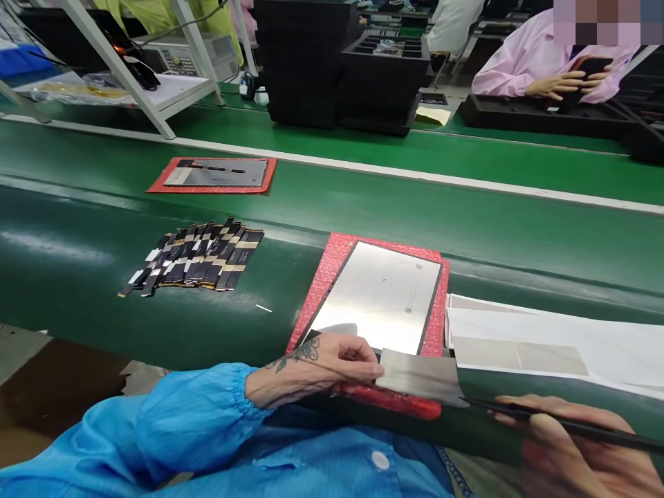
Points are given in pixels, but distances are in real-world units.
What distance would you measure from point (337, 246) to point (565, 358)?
394mm

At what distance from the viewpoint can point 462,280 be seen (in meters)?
0.388

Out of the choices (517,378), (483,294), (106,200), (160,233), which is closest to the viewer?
(517,378)

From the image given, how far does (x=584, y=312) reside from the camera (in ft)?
1.203

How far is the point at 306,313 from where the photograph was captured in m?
0.307

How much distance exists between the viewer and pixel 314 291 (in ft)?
1.064

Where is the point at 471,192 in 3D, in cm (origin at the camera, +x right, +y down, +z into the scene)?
(32.0, -17.1, 50.4)

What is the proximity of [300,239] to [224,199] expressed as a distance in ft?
0.783

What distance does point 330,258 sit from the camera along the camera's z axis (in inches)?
14.03

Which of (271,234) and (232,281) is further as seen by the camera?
(271,234)

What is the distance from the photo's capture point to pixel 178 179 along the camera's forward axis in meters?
0.534

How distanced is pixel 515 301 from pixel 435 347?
193 millimetres

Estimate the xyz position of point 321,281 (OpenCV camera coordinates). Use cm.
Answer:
(-1.6, 6.6, 33.3)

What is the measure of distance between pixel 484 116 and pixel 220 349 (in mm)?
1093

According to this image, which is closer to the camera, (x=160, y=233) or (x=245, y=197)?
(x=160, y=233)

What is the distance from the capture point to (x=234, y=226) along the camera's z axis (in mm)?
426

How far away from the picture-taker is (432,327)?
0.306 metres

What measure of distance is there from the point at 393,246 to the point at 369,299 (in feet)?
0.427

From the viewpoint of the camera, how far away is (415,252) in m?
0.372

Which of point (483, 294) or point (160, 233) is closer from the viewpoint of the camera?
point (483, 294)

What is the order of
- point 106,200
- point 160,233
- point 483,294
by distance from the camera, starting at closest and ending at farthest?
point 483,294, point 160,233, point 106,200

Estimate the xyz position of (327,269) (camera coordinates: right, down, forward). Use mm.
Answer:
(-8, 44, 343)

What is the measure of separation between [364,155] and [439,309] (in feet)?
2.231
